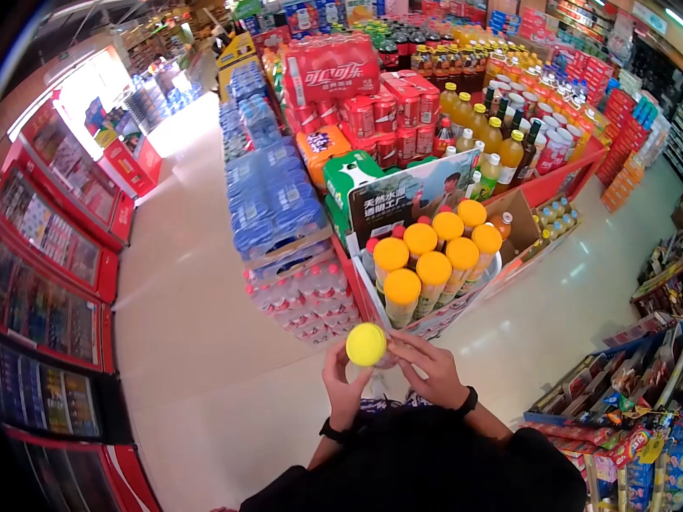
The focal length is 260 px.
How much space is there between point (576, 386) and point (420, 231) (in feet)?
5.626

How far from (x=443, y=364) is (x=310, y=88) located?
26.64 inches

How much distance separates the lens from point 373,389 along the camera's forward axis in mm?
1353

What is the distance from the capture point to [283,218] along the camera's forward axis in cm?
66.7

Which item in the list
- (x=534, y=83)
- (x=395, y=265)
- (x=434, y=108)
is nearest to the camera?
(x=395, y=265)

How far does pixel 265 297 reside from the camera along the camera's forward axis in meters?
0.900

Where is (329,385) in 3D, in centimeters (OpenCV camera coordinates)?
(-2.3, 20.7, 38.4)

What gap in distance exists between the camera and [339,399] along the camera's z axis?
379mm

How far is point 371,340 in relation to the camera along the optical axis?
0.363m

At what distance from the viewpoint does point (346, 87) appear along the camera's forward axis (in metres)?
0.583

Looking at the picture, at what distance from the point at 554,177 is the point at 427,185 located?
0.994 metres

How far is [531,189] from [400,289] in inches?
38.18

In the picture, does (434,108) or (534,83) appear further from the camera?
(534,83)

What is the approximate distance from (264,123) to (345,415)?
3.122 feet

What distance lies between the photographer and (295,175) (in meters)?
0.728

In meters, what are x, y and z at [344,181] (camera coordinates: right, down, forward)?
(0.006, -0.184, 0.631)

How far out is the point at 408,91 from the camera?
23.77 inches

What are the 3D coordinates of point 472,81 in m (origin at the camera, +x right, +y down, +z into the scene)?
(0.671, -0.944, 1.038)

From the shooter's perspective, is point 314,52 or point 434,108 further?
point 434,108

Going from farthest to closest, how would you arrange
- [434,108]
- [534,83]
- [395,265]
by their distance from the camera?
1. [534,83]
2. [434,108]
3. [395,265]

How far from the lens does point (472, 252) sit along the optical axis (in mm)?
458

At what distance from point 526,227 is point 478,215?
1.425 ft

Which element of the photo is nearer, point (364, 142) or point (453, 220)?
point (453, 220)
